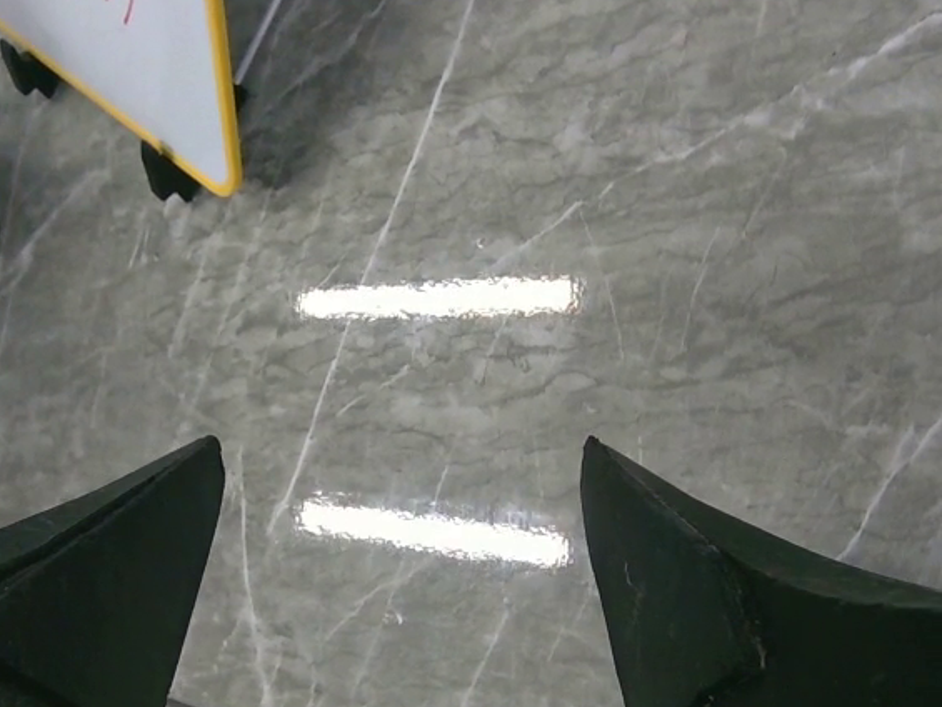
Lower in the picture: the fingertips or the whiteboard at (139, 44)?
the fingertips

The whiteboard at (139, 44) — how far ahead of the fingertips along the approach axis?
about 23.5 centimeters

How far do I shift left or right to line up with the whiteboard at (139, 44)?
13.0 centimeters to the left

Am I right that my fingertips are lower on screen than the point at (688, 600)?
no

